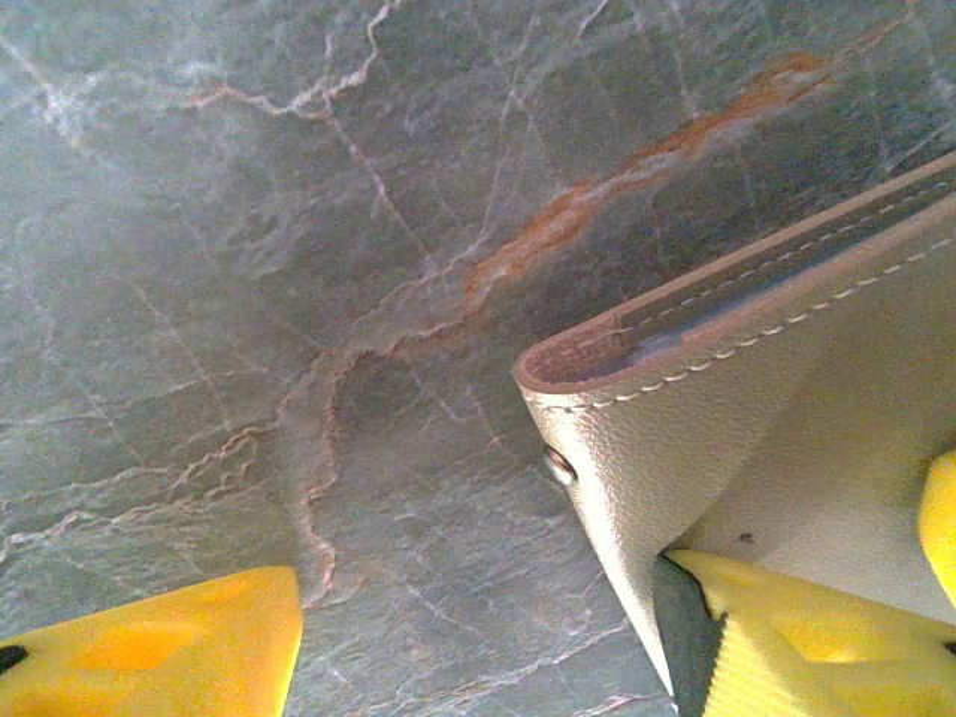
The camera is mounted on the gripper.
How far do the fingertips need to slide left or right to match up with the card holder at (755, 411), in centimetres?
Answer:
3.6 centimetres right.
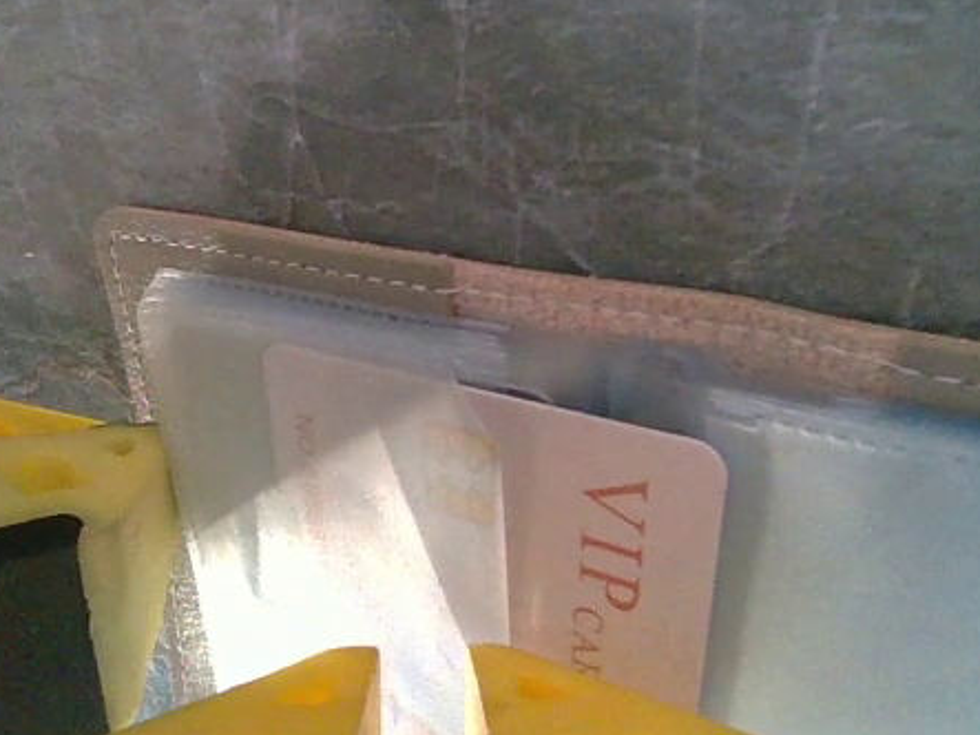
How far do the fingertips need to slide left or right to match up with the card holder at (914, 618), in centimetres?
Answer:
4.5 centimetres right.
